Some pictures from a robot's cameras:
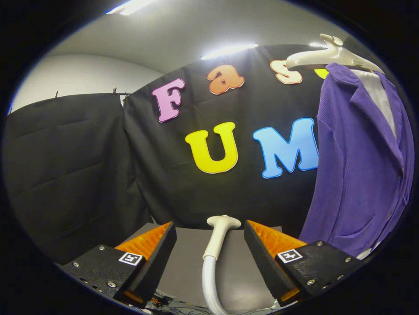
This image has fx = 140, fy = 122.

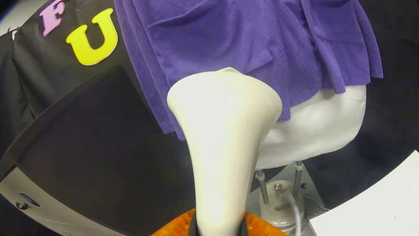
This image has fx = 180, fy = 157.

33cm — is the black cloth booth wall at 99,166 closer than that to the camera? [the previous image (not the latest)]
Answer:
no
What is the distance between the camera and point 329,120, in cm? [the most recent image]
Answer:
24.3cm
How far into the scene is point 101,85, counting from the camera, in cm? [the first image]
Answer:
103.0cm
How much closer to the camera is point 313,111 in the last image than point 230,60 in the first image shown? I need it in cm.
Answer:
50.7cm
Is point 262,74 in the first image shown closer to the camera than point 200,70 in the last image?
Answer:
no
